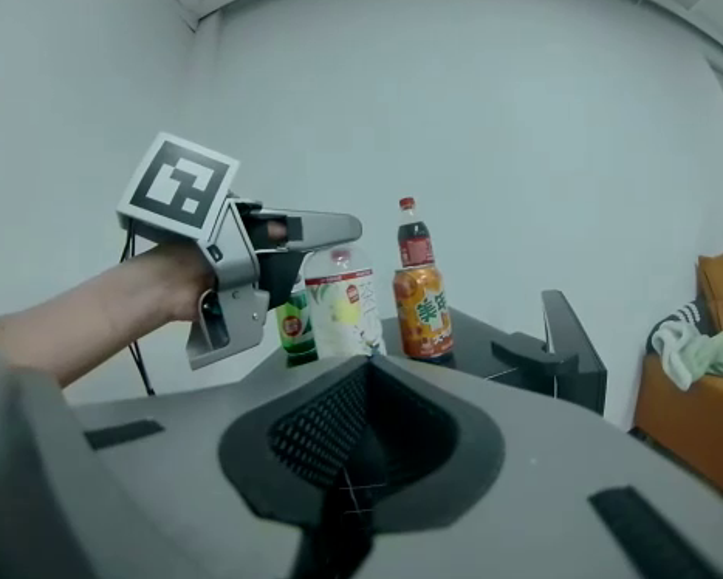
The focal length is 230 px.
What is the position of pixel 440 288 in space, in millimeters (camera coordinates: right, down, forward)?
(93, 1, 264)

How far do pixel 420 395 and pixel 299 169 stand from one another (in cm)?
80.3

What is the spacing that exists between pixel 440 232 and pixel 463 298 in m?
0.217

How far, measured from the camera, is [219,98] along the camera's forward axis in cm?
71.2

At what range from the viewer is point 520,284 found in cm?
65.0

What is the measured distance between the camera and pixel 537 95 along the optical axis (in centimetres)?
52.4

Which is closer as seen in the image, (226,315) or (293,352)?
(226,315)

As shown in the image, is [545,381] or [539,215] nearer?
[545,381]

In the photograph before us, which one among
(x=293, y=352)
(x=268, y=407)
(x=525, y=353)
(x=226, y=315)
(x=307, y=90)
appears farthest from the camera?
(x=307, y=90)

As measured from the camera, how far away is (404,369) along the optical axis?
0.328 feet

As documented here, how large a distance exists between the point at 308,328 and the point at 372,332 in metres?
0.194

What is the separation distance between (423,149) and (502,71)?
1.581ft

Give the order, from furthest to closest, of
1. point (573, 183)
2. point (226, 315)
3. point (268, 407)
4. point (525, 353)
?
point (573, 183) → point (525, 353) → point (226, 315) → point (268, 407)

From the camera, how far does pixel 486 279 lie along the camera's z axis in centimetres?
66.7

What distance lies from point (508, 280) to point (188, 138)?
139.1 centimetres

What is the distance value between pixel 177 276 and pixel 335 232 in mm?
140

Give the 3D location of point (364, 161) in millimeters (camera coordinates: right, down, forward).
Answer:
(7, -411, 672)

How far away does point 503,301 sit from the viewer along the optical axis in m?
0.668

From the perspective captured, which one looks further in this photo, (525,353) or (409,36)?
(409,36)

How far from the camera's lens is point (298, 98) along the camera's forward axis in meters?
0.671

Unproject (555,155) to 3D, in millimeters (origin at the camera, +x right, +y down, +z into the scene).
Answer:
(672, -436, 558)

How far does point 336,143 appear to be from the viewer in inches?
26.61

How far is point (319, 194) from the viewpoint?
2.324 ft
